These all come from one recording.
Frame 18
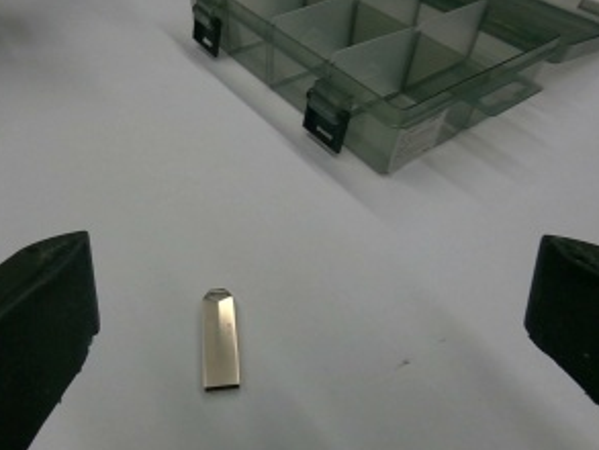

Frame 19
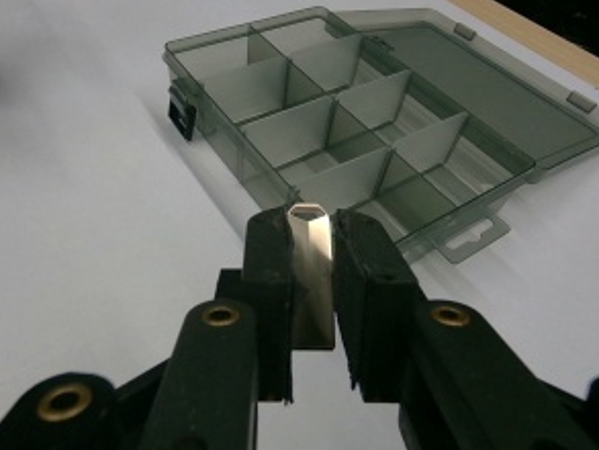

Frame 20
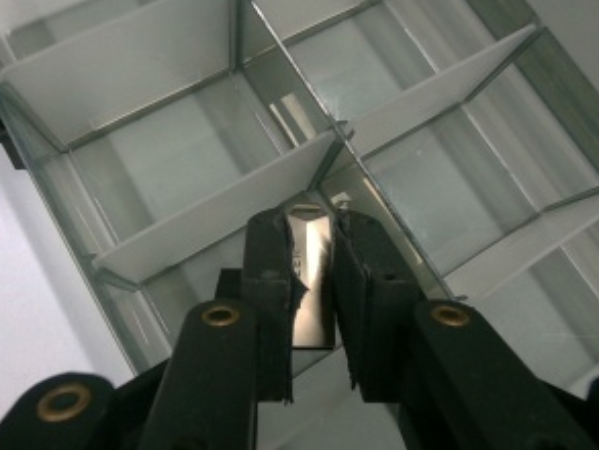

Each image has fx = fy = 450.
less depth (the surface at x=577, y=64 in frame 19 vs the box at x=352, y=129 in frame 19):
box at x=352, y=129 in frame 19
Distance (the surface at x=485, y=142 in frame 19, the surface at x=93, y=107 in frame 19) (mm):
254
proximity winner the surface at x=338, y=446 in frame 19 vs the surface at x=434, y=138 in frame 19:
surface at x=338, y=446 in frame 19
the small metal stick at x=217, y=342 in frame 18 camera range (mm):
161
